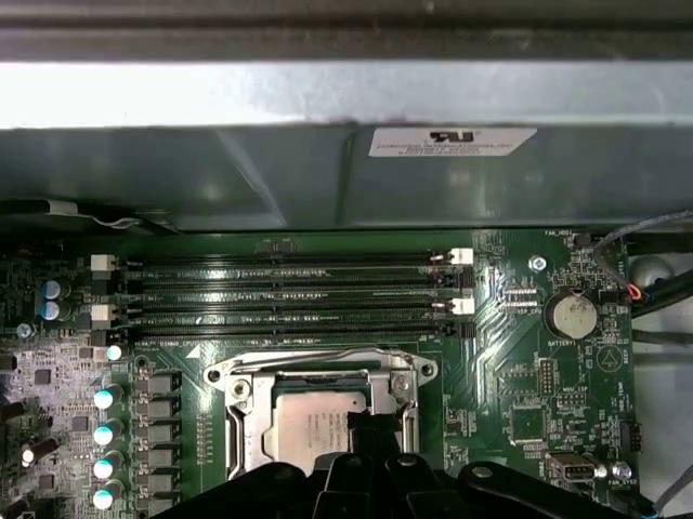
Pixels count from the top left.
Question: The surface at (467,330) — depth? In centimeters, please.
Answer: ~18.6cm

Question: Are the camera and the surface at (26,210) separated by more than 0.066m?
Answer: yes

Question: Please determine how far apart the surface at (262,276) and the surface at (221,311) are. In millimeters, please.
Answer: ~24mm

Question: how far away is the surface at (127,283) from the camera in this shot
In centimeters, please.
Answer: ~18.0cm

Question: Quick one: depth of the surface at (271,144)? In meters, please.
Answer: ~0.083m

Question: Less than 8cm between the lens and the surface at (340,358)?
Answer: no

